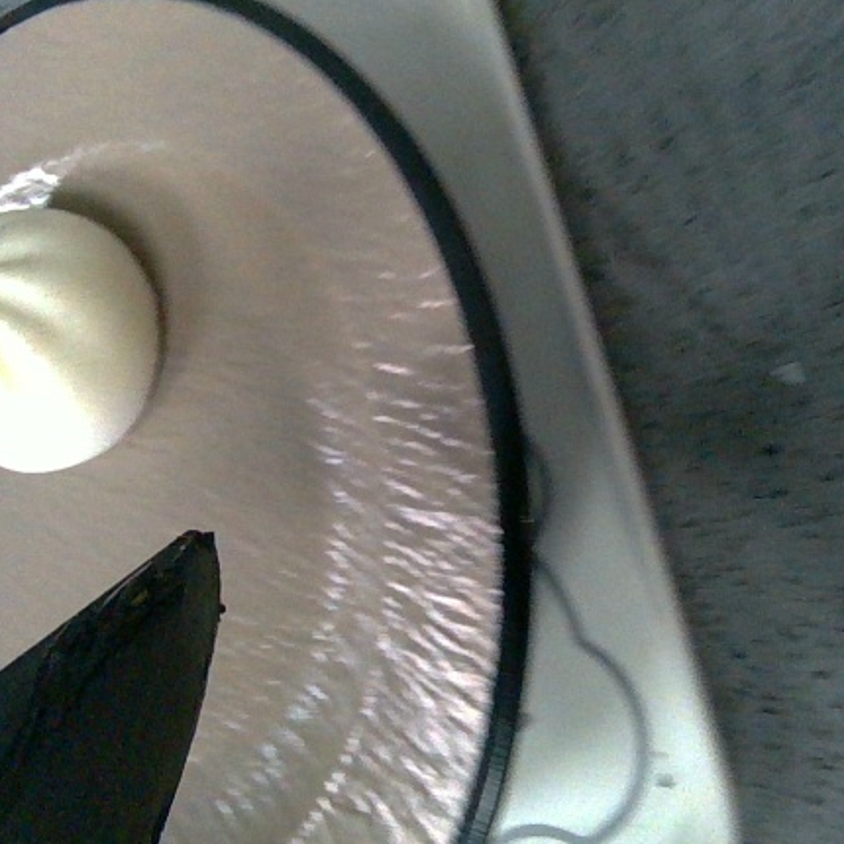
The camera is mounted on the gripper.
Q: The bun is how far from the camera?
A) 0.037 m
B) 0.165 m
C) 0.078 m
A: B
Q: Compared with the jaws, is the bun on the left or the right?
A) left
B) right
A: A
